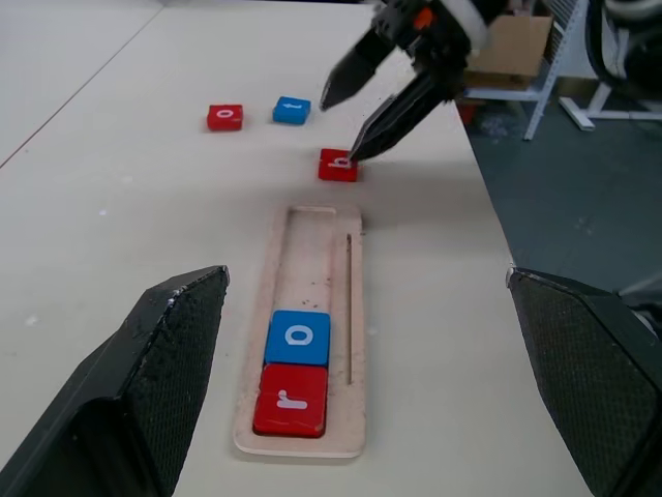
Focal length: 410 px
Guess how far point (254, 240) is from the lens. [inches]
Somewhere near 10.1 inches.
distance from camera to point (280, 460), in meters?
It's 0.169 meters away.
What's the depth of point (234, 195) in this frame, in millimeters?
Its depth is about 286 millimeters.
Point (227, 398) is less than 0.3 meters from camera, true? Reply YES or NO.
YES
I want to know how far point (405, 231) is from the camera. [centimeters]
About 27.3 centimeters.
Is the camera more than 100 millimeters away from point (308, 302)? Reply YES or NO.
YES
